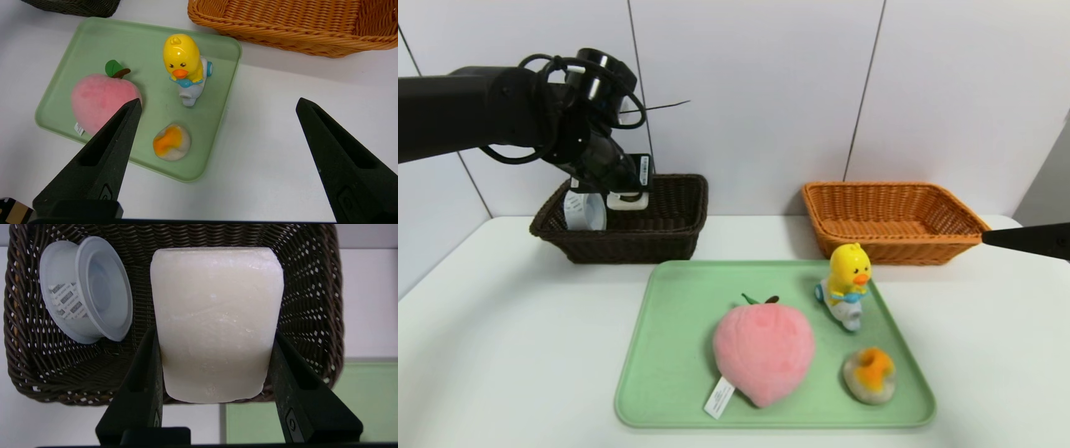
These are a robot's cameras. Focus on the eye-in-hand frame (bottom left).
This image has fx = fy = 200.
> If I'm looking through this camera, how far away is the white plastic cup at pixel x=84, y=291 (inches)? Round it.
~7 inches
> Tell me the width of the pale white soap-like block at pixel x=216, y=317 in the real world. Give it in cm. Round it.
~6 centimetres
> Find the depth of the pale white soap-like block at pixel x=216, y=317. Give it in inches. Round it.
~4 inches
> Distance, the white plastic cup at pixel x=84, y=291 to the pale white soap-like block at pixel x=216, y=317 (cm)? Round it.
~13 centimetres
